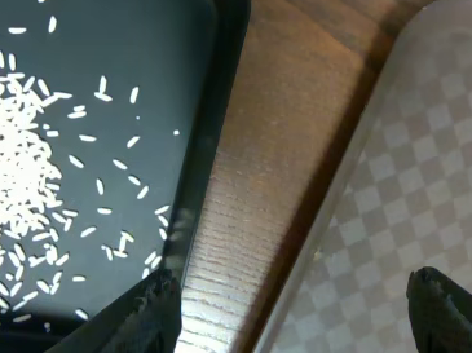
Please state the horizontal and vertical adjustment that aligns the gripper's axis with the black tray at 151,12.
It's 5.9 centimetres to the left and 4.3 centimetres up.

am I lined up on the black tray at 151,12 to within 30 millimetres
No.

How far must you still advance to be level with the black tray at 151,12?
About 11.4 centimetres, forward only.

